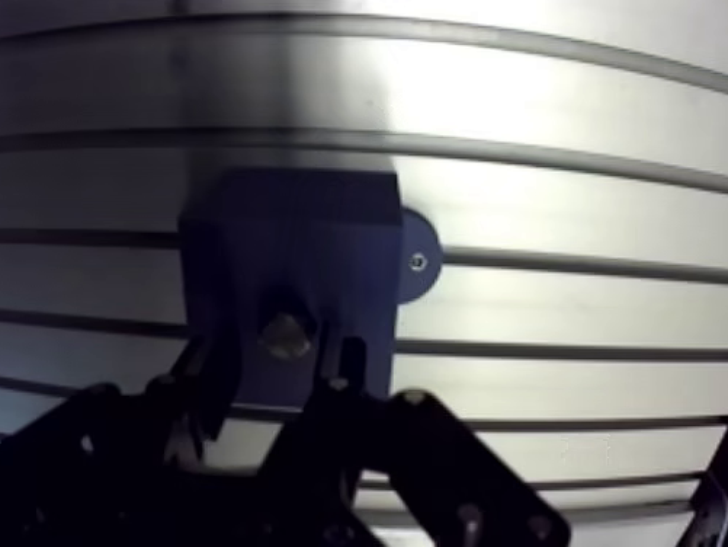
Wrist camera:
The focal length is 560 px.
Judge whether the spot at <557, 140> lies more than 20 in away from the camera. No.
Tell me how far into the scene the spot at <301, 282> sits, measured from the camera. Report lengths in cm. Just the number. 18.1
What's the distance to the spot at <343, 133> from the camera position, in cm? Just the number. 23.6
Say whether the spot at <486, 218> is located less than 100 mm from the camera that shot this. No.
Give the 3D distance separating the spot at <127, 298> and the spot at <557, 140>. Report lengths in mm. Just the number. 221
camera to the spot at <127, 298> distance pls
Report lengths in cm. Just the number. 26.7
